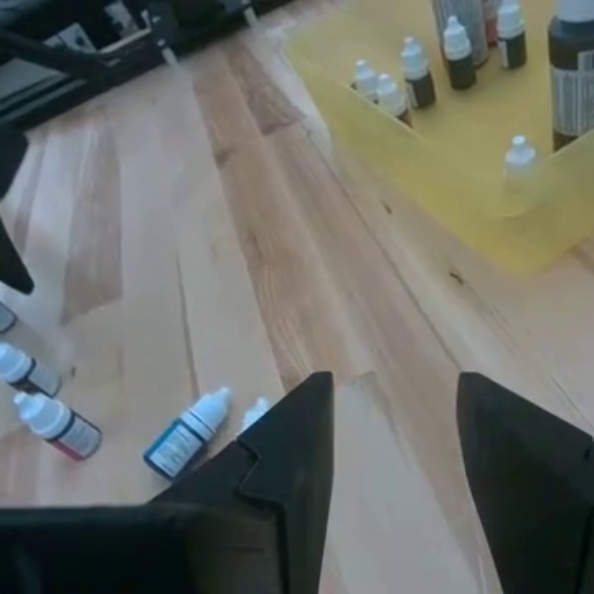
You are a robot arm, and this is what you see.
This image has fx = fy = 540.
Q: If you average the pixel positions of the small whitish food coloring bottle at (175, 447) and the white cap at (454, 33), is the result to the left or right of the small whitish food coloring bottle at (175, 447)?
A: right
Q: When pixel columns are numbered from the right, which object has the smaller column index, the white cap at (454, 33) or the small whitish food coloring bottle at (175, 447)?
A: the white cap
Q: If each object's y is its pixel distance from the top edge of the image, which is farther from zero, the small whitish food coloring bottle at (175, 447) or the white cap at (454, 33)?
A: the small whitish food coloring bottle
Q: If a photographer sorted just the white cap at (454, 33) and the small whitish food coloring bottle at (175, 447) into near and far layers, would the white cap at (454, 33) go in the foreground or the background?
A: the background
